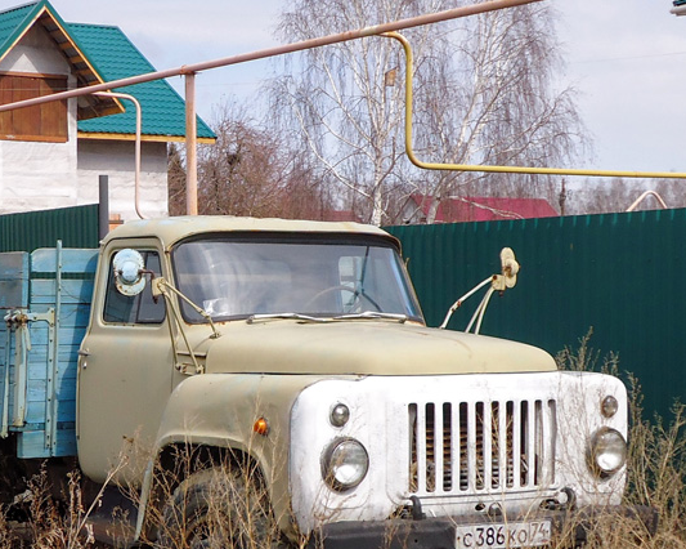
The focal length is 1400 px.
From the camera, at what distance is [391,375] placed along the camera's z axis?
5.70m

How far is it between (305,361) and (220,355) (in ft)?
1.80

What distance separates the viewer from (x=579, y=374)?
6181 mm

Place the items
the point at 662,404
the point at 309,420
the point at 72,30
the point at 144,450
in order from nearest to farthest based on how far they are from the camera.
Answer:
the point at 309,420, the point at 144,450, the point at 662,404, the point at 72,30

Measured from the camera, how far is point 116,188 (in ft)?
93.7

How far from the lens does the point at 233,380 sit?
5.94 meters

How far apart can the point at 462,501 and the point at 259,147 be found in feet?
124

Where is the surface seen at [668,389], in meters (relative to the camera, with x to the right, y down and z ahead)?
(2.02, 0.72, 8.88)

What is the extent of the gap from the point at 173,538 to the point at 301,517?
2.54 ft

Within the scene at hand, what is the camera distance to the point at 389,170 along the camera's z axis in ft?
112

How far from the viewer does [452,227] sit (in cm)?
1004

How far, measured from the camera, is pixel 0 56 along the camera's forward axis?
24071 mm

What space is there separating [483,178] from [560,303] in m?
33.2

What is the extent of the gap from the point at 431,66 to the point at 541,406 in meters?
30.7

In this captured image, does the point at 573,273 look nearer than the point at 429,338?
No

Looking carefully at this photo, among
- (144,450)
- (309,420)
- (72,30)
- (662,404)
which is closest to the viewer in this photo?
(309,420)

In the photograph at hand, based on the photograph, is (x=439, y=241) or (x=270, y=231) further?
(x=439, y=241)

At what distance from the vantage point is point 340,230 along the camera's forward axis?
7141 millimetres

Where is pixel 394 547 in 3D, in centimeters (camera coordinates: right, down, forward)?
(20, 104, 538)

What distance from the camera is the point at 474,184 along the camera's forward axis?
142 ft

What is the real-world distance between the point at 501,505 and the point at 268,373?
3.74 feet

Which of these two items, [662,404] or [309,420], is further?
[662,404]
